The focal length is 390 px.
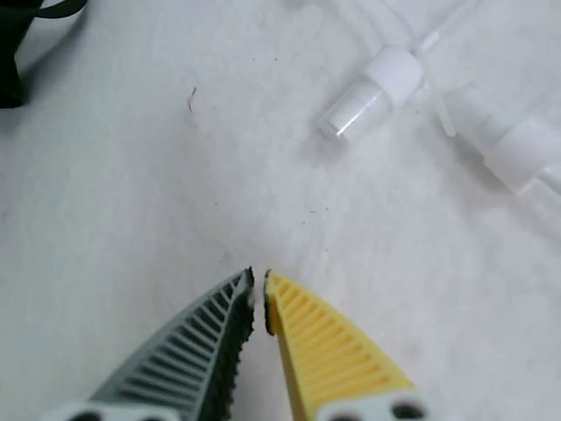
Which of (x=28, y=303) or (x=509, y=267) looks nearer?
(x=509, y=267)

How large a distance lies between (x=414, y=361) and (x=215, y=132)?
13.3cm

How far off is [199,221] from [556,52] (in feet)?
0.556

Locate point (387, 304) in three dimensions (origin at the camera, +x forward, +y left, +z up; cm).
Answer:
(15.2, -4.1, -3.6)

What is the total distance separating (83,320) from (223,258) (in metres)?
0.071

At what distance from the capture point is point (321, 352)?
0.315 ft

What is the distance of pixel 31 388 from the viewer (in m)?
0.178

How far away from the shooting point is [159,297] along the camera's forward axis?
0.176 metres

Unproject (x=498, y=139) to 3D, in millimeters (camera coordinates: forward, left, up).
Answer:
(140, -77, 25)

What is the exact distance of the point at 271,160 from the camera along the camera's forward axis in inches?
7.18

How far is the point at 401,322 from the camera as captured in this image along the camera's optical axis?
5.87 inches

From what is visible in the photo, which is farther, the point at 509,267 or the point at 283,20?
the point at 283,20

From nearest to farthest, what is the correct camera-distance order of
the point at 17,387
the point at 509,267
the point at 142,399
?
the point at 142,399 < the point at 509,267 < the point at 17,387

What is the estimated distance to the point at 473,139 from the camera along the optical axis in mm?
152

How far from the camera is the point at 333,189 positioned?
0.171m

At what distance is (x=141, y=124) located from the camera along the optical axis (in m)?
0.206

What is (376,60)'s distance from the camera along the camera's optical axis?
0.165m

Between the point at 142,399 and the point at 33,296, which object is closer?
the point at 142,399

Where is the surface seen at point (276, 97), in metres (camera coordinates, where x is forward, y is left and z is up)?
(0.191, 0.002, 0.055)

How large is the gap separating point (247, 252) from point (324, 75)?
0.298 ft

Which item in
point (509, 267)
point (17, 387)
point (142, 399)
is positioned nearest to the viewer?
point (142, 399)

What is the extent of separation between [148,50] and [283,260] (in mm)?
142

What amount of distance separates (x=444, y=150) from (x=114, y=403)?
0.482ft
